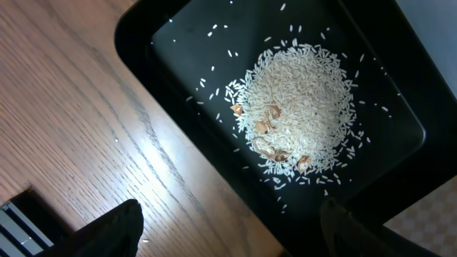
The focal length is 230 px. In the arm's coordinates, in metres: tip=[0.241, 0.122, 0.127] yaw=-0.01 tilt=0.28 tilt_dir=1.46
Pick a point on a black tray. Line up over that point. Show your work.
Black tray: at (389, 168)
Going straight down, the gripper lands at: (225, 139)
Offset right in the image ≈ 0.168 m
Offset up in the image ≈ -0.030 m
Image right, in the arm's axes = (cos(yaw), sin(yaw)) = (cos(-0.01), sin(-0.01)) = (1.000, -0.010)
Image up, in the arm's axes = (-sin(yaw), cos(yaw)) = (0.010, 1.000)
Move = offset right × image right + offset up × image up = 0.168 × (1.000, -0.010) + (-0.030) × (0.010, 1.000) = (0.168, -0.032) m
Target = tip + move = (0.241, 0.122) + (0.168, -0.032) = (0.409, 0.090) m
Distance to move = √(0.168² + (-0.032)²) = 0.171 m
Lined up to begin with (within 0.02 m)? 0.171 ≥ 0.02, so no
